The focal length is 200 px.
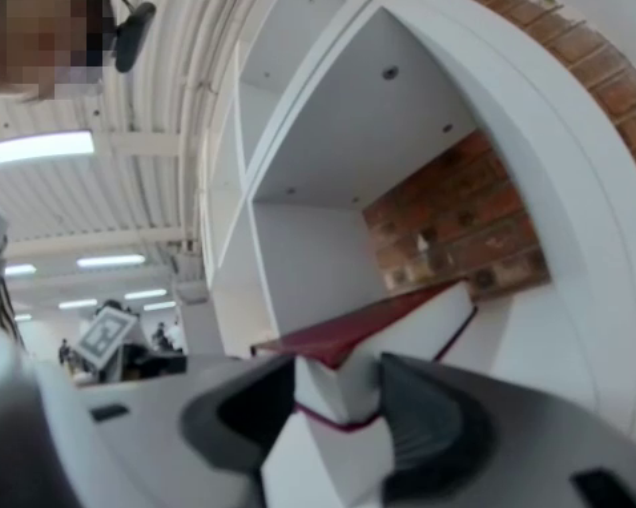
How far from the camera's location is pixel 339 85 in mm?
133

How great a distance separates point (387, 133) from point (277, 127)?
11.8 cm

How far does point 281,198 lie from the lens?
275 millimetres

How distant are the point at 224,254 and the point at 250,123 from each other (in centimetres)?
29.7

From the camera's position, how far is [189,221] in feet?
8.057

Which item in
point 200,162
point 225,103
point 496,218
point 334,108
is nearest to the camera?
point 334,108

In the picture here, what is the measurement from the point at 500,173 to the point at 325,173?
0.282 metres

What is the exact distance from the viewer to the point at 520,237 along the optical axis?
0.221 meters

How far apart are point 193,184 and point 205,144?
4.907ft

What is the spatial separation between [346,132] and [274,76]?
1.104 ft

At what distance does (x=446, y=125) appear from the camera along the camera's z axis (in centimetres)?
19.0

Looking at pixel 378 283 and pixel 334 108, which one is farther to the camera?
pixel 378 283

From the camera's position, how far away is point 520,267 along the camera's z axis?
0.731 ft

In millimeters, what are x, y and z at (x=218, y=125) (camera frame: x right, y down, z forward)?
(-415, -528, 717)

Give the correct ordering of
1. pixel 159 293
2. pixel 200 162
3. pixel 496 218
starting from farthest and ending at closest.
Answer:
pixel 159 293, pixel 200 162, pixel 496 218

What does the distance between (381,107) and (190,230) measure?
3167 mm

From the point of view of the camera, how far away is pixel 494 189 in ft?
0.812

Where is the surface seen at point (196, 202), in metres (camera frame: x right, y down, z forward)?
(-1.378, -0.579, 2.082)

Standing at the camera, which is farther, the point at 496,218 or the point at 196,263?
the point at 196,263

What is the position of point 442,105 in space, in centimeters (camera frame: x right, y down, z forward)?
(12.6, -15.6, 15.9)

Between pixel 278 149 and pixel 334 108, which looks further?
pixel 278 149

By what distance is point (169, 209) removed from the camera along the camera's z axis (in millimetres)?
2543

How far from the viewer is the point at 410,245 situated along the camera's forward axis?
1.270 feet
